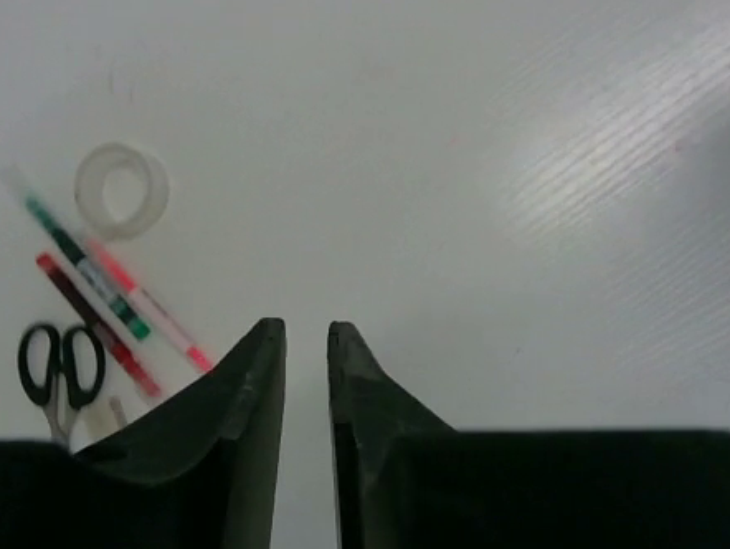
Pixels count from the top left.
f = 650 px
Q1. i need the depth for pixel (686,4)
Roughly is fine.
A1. Pixel (686,4) sits about 0.31 m away.

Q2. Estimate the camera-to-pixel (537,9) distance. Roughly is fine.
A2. It's roughly 0.33 m from the lens.

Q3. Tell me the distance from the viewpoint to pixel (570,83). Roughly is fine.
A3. That's 0.33 m.

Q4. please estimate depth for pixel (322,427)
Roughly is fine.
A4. It's about 0.35 m away.

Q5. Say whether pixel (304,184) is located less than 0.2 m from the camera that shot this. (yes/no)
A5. no

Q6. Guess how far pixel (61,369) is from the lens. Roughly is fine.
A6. Looks like 0.38 m.

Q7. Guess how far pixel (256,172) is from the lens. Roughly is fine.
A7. Estimated at 0.36 m.

